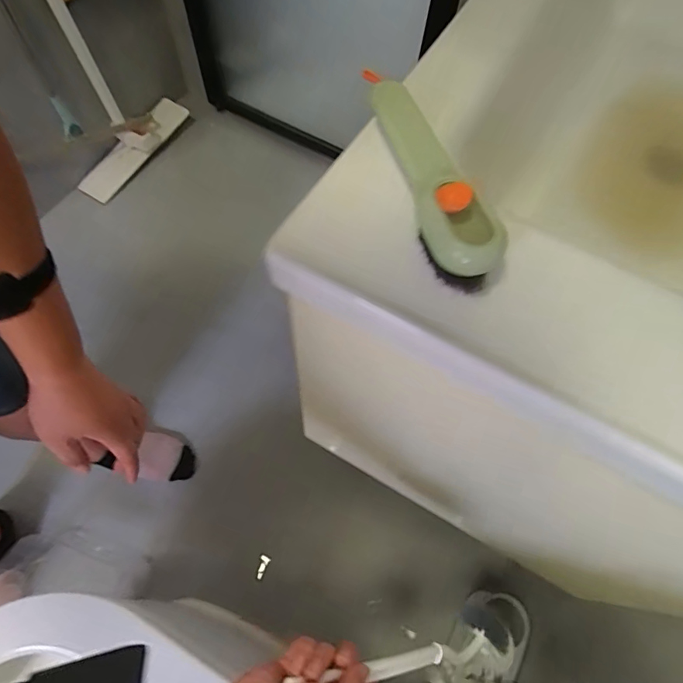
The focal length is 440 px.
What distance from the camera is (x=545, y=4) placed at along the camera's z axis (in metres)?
0.697

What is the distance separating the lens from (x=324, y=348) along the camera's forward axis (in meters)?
0.472

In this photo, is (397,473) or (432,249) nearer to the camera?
(432,249)

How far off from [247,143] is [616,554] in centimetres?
152.8

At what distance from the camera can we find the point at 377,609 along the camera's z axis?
1.004m

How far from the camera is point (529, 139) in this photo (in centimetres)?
104.5

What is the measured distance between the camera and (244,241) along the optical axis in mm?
1426

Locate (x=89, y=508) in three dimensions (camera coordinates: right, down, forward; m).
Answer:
(-0.558, 0.372, 0.986)

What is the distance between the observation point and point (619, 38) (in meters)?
0.723

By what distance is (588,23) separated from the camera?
2.332 feet

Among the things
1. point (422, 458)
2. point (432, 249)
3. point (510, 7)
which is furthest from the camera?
point (510, 7)

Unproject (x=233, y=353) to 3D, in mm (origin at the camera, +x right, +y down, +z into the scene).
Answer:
(-340, 40, 1403)

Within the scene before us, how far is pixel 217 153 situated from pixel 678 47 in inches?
49.35

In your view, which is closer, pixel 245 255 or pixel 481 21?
pixel 481 21

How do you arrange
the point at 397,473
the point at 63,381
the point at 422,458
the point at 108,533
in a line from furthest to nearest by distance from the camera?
the point at 108,533 > the point at 397,473 > the point at 422,458 > the point at 63,381

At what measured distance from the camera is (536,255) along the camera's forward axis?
1.032 ft

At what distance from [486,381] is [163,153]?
150.8cm

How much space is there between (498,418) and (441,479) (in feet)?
0.556

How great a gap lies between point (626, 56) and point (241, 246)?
1074mm

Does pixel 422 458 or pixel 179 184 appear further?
pixel 179 184

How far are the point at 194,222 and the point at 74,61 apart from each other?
48.9 cm

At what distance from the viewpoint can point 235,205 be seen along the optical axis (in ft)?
4.773

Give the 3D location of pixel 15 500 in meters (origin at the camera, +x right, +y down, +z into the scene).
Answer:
(-0.732, 0.358, 1.004)
